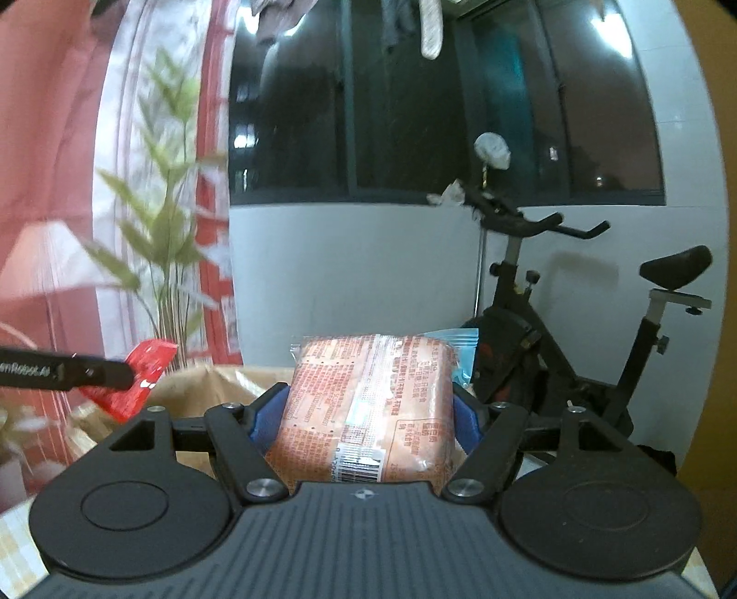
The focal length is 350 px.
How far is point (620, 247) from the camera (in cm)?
96.7
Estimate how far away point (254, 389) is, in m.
0.34
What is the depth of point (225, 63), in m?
0.70
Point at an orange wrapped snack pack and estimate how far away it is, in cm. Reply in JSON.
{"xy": [369, 406], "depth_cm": 11.1}
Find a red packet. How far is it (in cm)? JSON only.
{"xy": [138, 380], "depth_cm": 19.0}
